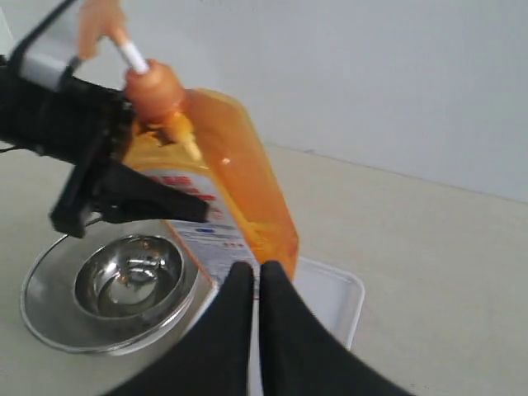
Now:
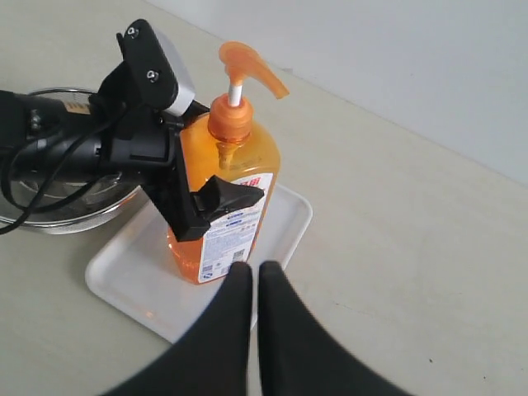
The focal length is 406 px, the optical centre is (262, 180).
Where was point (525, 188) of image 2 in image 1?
out of view
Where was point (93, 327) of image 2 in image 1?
out of view
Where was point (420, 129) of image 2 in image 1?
[453, 181]
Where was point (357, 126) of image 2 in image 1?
[389, 191]
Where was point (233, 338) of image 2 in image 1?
on the gripper
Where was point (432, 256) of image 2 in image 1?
[502, 313]
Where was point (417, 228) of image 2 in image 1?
[477, 285]
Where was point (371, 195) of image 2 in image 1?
[420, 258]
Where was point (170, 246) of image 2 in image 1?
hidden
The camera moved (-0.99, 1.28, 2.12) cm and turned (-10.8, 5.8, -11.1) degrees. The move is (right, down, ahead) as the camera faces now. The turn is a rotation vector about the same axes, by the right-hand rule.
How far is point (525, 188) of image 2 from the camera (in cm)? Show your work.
In image 1: out of view, so can't triangulate
Depth ≈ 70.1 cm
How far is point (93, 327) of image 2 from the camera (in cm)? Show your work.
In image 1: out of view, so can't triangulate
Depth ≈ 43.1 cm
